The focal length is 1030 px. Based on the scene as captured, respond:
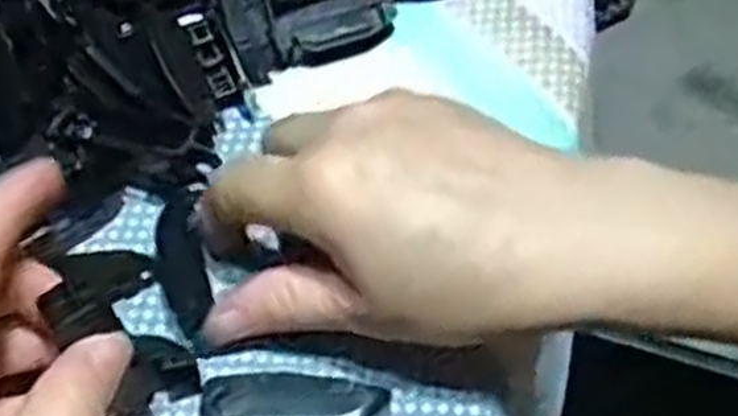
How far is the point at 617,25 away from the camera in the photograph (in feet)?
5.139

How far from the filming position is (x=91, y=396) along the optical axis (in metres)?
0.247

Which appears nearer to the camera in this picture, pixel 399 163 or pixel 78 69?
pixel 399 163

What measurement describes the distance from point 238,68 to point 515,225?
0.485 feet

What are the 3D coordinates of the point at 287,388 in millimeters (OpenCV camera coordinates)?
(-24, 53, 300)

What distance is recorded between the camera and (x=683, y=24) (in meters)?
1.576

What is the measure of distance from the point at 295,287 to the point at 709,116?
130.1 cm

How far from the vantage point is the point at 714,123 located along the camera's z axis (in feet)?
4.880

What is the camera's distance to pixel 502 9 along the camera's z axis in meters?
0.412

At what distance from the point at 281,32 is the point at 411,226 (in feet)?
0.450

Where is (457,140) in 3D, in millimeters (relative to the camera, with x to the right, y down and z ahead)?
(24, -18, 287)

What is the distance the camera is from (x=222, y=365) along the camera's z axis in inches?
12.58

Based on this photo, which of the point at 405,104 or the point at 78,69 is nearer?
the point at 405,104

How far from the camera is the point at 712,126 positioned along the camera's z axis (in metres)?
1.488

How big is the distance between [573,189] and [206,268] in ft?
0.417

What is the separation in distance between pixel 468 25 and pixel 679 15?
1.267 m

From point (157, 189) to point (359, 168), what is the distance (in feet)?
0.357

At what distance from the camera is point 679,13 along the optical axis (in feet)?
5.191

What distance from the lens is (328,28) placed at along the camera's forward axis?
0.389 m

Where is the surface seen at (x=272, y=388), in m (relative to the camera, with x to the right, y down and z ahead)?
(-0.028, 0.053, 0.300)
